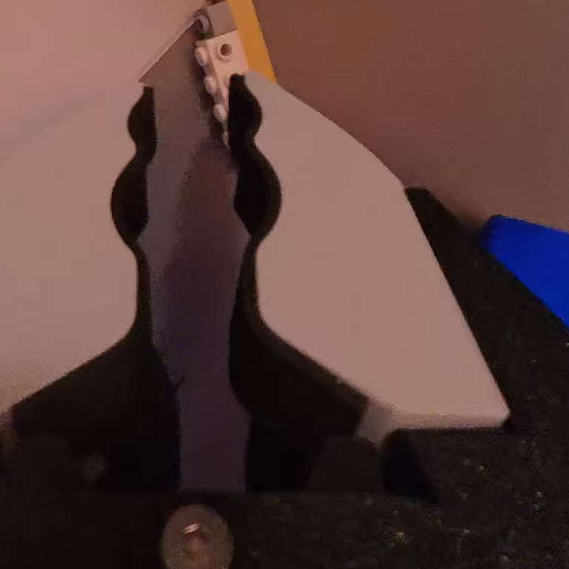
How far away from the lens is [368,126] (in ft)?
0.586

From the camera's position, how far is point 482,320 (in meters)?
0.081

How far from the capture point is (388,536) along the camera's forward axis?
0.192 feet

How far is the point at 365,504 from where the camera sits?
0.197ft

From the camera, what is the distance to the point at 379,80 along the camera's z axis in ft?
0.571

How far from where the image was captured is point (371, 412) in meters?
0.071

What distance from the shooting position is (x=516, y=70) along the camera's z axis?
18.9 centimetres
